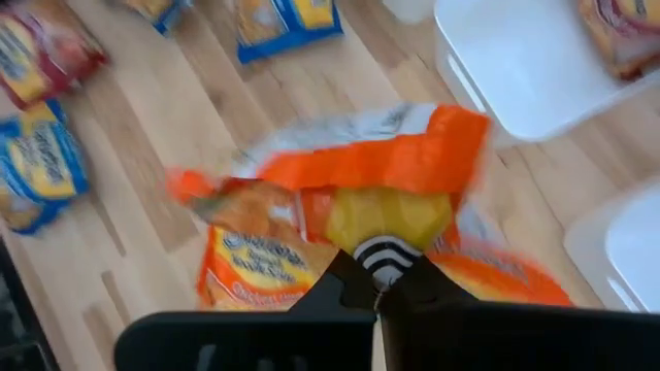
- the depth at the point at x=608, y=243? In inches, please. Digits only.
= 9
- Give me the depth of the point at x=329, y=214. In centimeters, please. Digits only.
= 9
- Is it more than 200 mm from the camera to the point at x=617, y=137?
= yes
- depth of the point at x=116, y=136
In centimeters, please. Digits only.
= 39
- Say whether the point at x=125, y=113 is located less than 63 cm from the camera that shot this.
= yes
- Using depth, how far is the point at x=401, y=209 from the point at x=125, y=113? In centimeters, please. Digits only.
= 42
